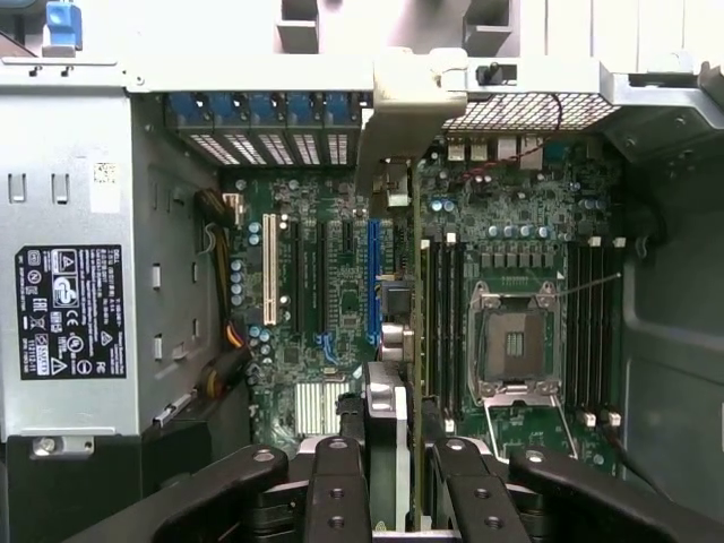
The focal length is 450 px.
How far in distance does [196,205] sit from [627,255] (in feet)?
1.106

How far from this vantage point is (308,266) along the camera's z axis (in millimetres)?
358

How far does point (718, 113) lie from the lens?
0.229 meters

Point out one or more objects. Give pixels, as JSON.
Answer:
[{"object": "gpu", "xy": [402, 146]}]

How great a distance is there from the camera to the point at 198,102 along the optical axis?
9.44 inches

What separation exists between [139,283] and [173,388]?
0.244 feet

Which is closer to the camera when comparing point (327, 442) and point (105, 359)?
point (327, 442)

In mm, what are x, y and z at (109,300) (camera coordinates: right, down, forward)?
(-120, 11, 211)

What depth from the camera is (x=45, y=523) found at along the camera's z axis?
213mm

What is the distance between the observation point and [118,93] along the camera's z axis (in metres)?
0.207

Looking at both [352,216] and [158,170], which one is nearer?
[158,170]

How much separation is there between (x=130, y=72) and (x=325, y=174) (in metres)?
0.172

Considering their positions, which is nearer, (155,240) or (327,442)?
(327,442)

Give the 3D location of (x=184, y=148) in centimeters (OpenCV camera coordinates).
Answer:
(-11.0, -8.1, 27.8)

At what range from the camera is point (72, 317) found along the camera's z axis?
0.690 feet

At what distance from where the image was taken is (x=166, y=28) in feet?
1.207

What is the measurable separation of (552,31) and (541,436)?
0.346m

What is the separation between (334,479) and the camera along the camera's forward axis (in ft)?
0.297
